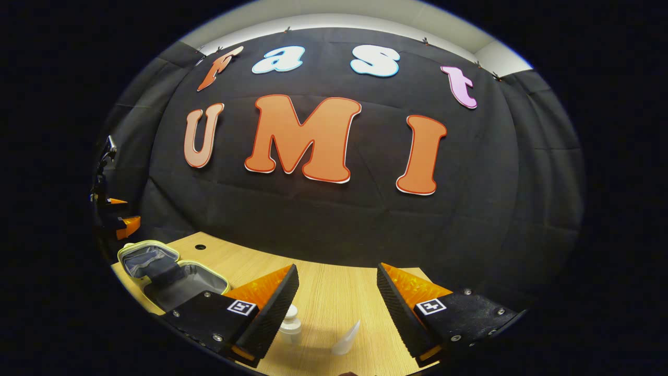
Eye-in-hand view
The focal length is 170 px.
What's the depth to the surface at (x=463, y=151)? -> The scene depth at the surface at (x=463, y=151) is 48.0 cm.
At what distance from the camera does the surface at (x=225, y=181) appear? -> Relative to the camera, the surface at (x=225, y=181) sits at a depth of 52.1 cm.
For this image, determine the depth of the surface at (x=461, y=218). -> Seen from the camera, the surface at (x=461, y=218) lies at a depth of 52.3 cm.
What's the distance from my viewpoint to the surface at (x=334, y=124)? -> The surface at (x=334, y=124) appears at a camera distance of 46.5 cm.
